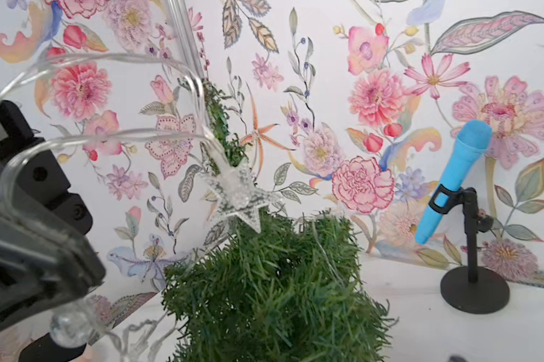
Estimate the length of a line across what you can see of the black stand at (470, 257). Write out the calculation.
Real size ≈ 20.2 cm
Edges: (461, 189), (478, 313)
Size in the image = √((478 - 461)² + (313 - 189)²) = 125 px
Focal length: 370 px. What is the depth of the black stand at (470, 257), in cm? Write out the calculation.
Distance from the camera = focal length · real size / size in the image = 370 · 20.2 / 125 = 59.8 cm
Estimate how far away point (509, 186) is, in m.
0.637
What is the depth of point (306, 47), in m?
0.775
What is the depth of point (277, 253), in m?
0.283
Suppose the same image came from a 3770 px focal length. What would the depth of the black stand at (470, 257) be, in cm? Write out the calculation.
Distance from the camera = focal length · real size / size in the image = 3770 · 20.2 / 125 = 609.2 cm
